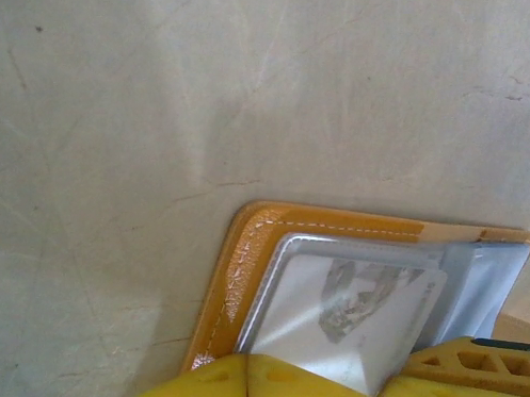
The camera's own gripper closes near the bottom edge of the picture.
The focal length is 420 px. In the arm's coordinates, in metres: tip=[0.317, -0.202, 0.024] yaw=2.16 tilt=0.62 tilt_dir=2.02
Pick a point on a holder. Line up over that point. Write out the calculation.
Holder: at (240, 271)
Spot straight below the gripper: (231, 359)
Gap right in the image ≈ 0.002 m
Gap up in the image ≈ 0.028 m
Image right, in the arm's axes = (cos(yaw), sin(yaw)) = (cos(2.16), sin(2.16)) = (-0.556, 0.831)
Image up, in the arm's axes = (-sin(yaw), cos(yaw)) = (-0.831, -0.556)
Move = gap right × image right + gap up × image up = 0.002 × (-0.556, 0.831) + 0.028 × (-0.831, -0.556) = (-0.024, -0.014) m
Goal = tip + move = (0.317, -0.202) + (-0.024, -0.014) = (0.293, -0.216) m
Distance to move = √((-0.024)² + (-0.014)²) = 0.028 m
Lined up already (within 0.02 m)? 0.028 ≥ 0.02, so no
